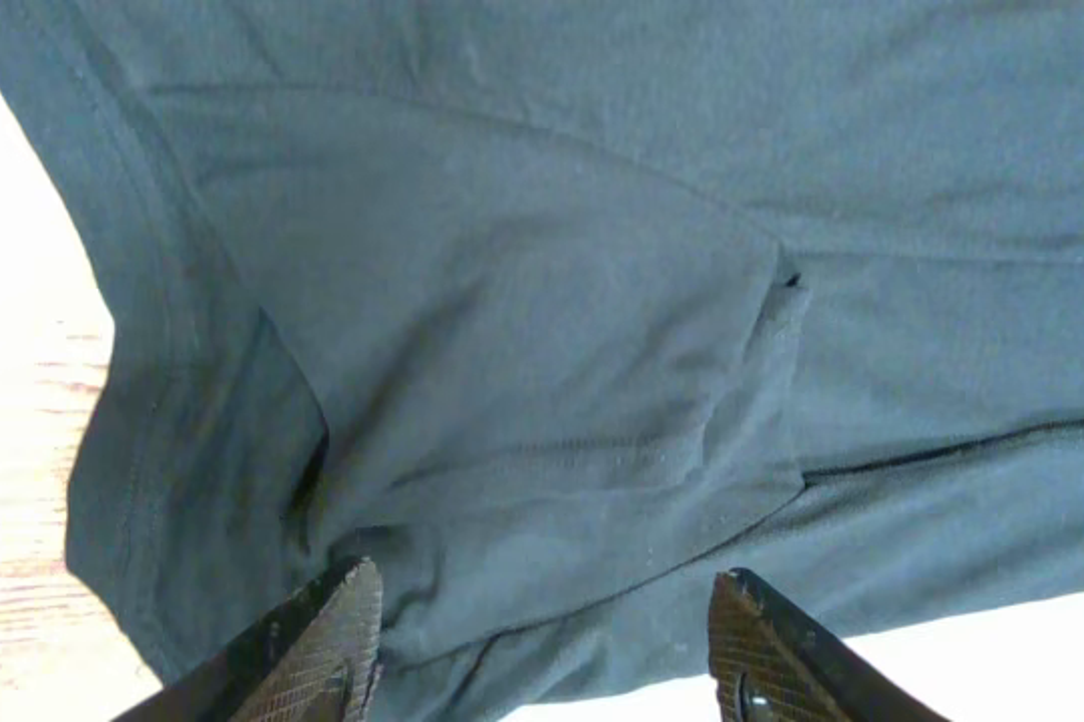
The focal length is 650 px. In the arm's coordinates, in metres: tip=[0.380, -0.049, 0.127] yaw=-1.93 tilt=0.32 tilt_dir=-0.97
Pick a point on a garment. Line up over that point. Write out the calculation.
Garment: pixel (631, 297)
Spot straight below the gripper: (474, 385)
Offset right in the image ≈ 0.055 m
Offset up in the image ≈ 0.030 m
Image right, in the arm's axes = (cos(yaw), sin(yaw)) = (cos(-1.93), sin(-1.93)) = (-0.352, -0.936)
Image up, in the arm's axes = (-sin(yaw), cos(yaw)) = (0.936, -0.352)
Move = offset right × image right + offset up × image up = 0.055 × (-0.352, -0.936) + 0.030 × (0.936, -0.352) = (0.009, -0.062) m
Goal = tip + move = (0.380, -0.049) + (0.009, -0.062) = (0.389, -0.111) m
Length of the move = √(0.009² + (-0.062)²) = 0.063 m
Lined up already (within 0.02 m)? 0.063 ≥ 0.02, so no
